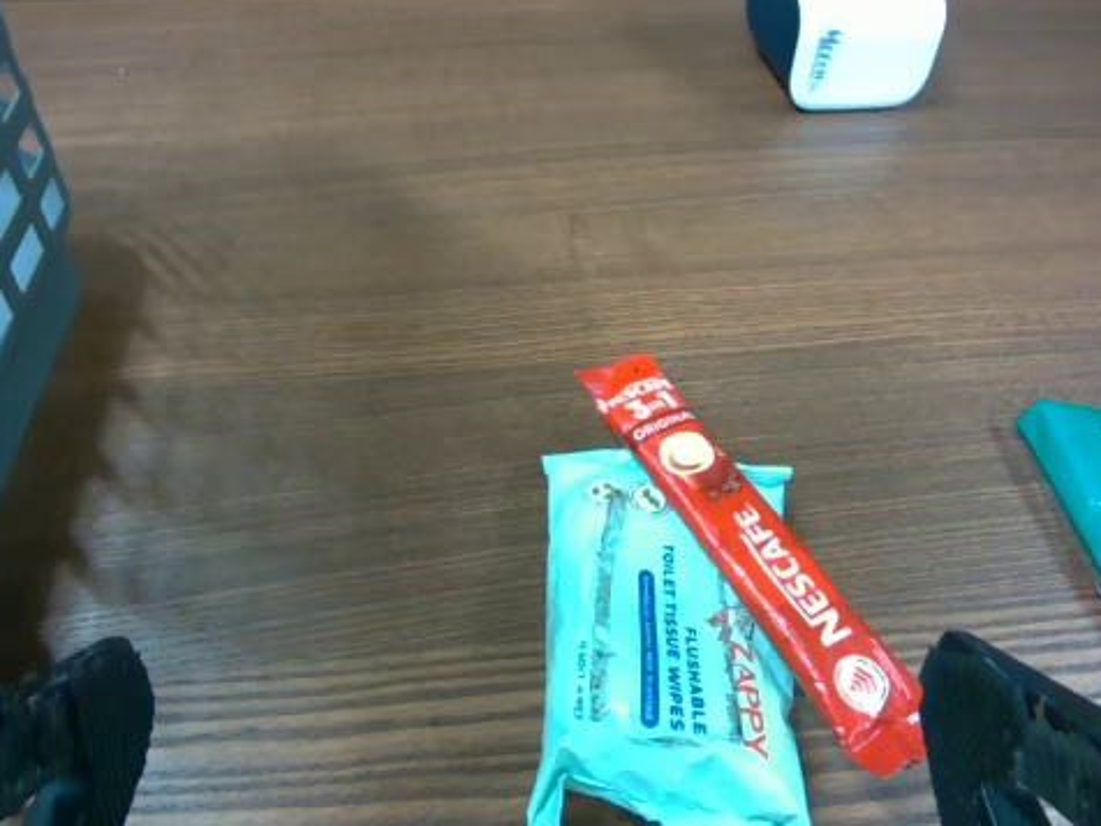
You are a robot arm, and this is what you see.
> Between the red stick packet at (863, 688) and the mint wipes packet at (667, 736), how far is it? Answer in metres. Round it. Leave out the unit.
0.06
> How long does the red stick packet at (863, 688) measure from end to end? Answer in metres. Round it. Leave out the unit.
0.15
